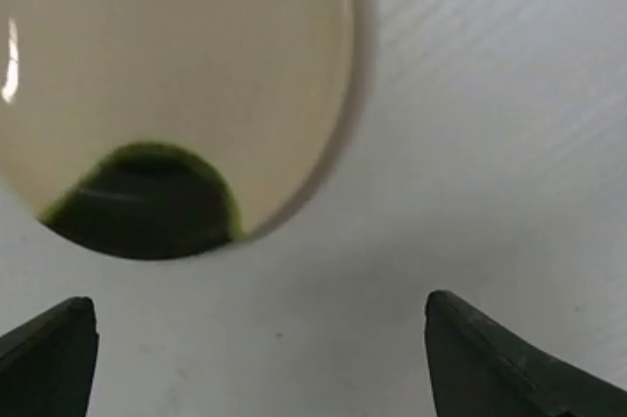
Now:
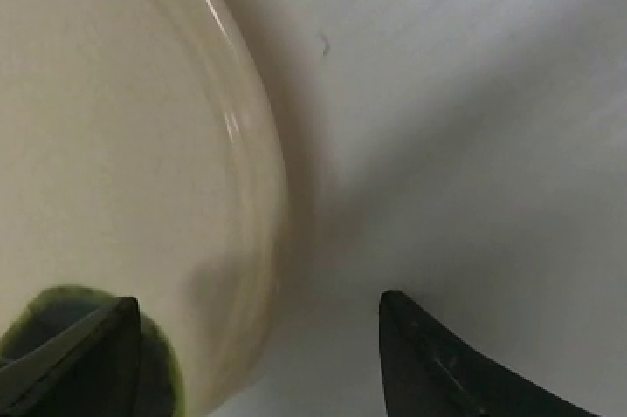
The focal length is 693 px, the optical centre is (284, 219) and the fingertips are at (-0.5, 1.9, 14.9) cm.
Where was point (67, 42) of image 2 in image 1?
out of view
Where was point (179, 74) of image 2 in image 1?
out of view
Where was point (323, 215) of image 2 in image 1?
[368, 86]
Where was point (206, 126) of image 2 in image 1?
[298, 22]
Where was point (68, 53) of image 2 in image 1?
out of view
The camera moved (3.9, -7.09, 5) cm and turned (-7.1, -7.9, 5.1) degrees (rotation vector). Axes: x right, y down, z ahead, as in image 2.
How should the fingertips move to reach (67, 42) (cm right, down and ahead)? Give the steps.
In image 1: out of view, so can't triangulate
Estimated depth ≈ 15.5 cm
Right of the camera = (x - centre x) × depth / focal length = (67 - 284) × 15.5 / 693 = -4.9 cm
Down from the camera = (y - centre y) × depth / focal length = (42 - 219) × 15.5 / 693 = -4.0 cm
Offset = (right, down, depth) - fingertips = (-4.9, -4.0, 15.5) - (-0.5, 1.9, 14.9) = (-4.4, -5.9, 0.6) cm
Between the fingers? no
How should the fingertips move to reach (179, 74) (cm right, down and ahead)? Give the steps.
In image 1: out of view, so can't triangulate
Estimated depth ≈ 14.1 cm
Right of the camera = (x - centre x) × depth / focal length = (179 - 284) × 14.1 / 693 = -2.1 cm
Down from the camera = (y - centre y) × depth / focal length = (74 - 219) × 14.1 / 693 = -3.0 cm
Offset = (right, down, depth) - fingertips = (-2.1, -3.0, 14.1) - (-0.5, 1.9, 14.9) = (-1.6, -4.9, -0.8) cm
Between the fingers? no
